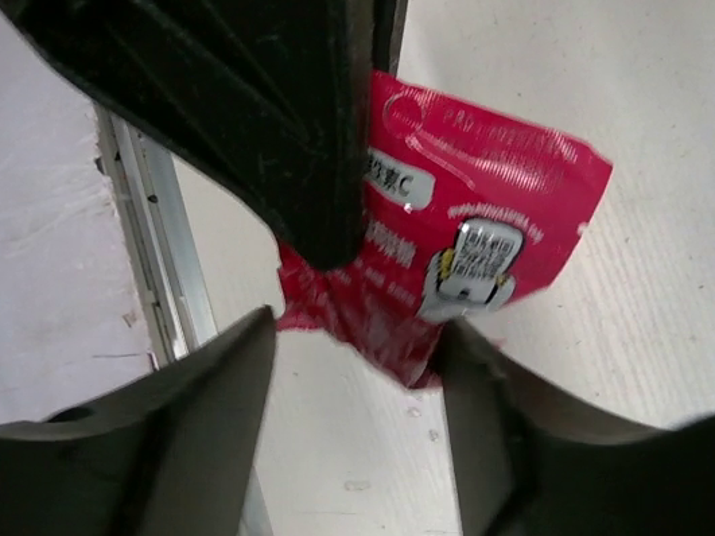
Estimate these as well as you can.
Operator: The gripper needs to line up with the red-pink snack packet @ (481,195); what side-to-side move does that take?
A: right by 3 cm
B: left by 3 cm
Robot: A
